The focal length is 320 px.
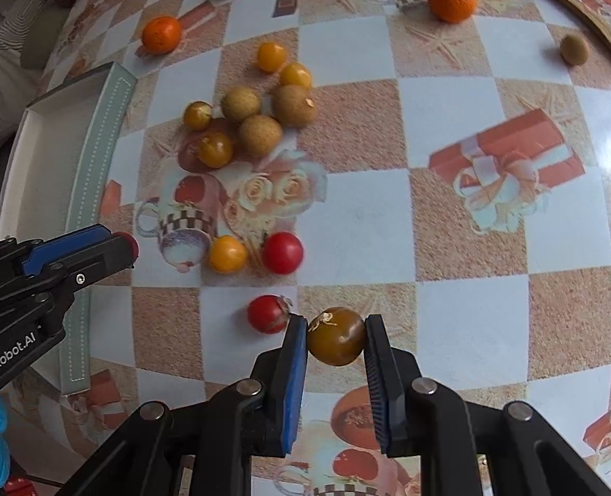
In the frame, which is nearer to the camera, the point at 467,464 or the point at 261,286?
the point at 467,464

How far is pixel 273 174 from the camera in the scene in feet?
0.641

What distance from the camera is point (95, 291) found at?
231mm

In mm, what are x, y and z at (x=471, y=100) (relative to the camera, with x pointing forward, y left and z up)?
(166, -101, 93)

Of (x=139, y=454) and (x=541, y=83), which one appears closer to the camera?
(x=139, y=454)

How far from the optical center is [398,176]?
6.84 inches

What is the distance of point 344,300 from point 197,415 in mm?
117

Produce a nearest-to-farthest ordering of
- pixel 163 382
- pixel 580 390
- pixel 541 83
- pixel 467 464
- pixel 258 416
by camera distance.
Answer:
pixel 467 464, pixel 258 416, pixel 580 390, pixel 541 83, pixel 163 382

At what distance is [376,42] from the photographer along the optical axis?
0.188m

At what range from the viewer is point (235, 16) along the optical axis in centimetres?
22.6

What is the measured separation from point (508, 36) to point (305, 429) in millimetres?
301

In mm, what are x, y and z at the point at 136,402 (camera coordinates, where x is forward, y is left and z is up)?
(207, 135, -120)

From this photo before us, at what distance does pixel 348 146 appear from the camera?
0.604ft

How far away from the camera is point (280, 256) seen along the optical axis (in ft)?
0.553

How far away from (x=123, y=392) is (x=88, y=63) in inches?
14.86

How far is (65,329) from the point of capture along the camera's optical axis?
0.660 feet

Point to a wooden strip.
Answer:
(607, 36)

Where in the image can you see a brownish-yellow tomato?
[336,335]

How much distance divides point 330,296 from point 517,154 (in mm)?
140
